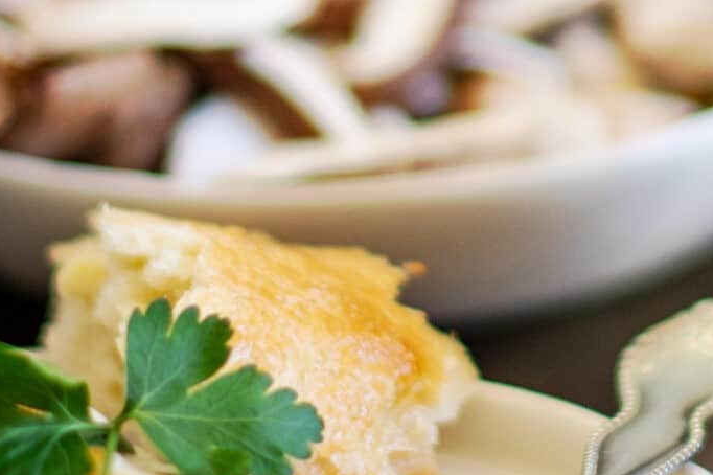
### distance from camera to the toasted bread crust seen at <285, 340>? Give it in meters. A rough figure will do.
about 0.47 m

